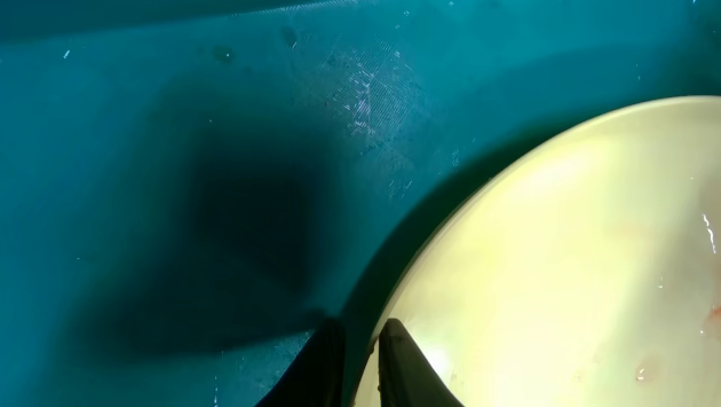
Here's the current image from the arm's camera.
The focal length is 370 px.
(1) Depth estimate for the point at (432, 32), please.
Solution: 96 millimeters
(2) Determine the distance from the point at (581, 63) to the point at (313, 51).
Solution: 75 millimeters
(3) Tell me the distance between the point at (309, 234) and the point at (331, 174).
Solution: 17 millimeters
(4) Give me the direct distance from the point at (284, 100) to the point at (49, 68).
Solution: 51 millimeters
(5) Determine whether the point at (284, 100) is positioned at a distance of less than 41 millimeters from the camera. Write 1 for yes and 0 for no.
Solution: 0
